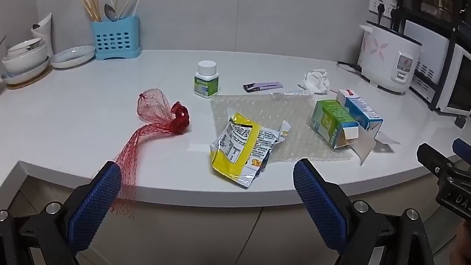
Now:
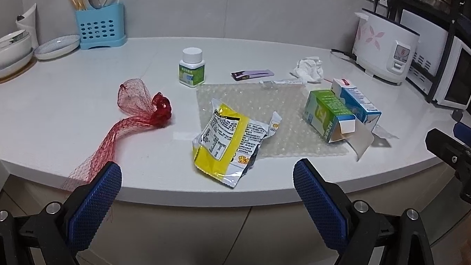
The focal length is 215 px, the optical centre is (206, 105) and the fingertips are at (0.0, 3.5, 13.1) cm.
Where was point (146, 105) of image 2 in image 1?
[164, 113]
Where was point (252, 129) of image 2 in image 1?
[264, 136]
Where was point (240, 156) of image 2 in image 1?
[253, 159]
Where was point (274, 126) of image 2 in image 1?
[283, 133]
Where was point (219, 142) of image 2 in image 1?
[234, 147]
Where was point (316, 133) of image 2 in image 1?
[322, 140]
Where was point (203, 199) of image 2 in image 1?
[218, 199]
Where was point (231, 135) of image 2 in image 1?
[245, 141]
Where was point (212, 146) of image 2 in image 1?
[228, 150]
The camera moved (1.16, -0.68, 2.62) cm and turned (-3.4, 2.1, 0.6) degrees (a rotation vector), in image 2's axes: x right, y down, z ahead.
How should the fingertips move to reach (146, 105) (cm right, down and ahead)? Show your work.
Same point in image 1: (164, 113)
Lens distortion: too large to triangulate
Depth: about 31.3 cm
Right of the camera: about -9.0 cm
Down from the camera: about 0.0 cm
From the fingertips = (right, down, depth) - fingertips = (-9.0, 0.0, 31.3) - (0.0, 3.5, 13.1) = (-9.0, -3.5, 18.2) cm
Would closing now pinch that exact spot? no
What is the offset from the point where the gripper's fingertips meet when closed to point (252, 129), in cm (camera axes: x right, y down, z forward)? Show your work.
Same point in image 1: (264, 136)
Lens distortion: small
With the camera's turn undone = (264, 136) rotated by (3.4, -2.1, -0.6) degrees = (256, 122)
Disparity in y = 122 - 129 = -7 px, too small to triangulate
Depth: about 27.1 cm
Right of the camera: about 6.0 cm
Down from the camera: about 3.1 cm
From the fingertips = (right, down, depth) - fingertips = (6.0, 3.1, 27.1) - (0.0, 3.5, 13.1) = (6.0, -0.4, 14.0) cm
Would closing now pinch that exact spot? no
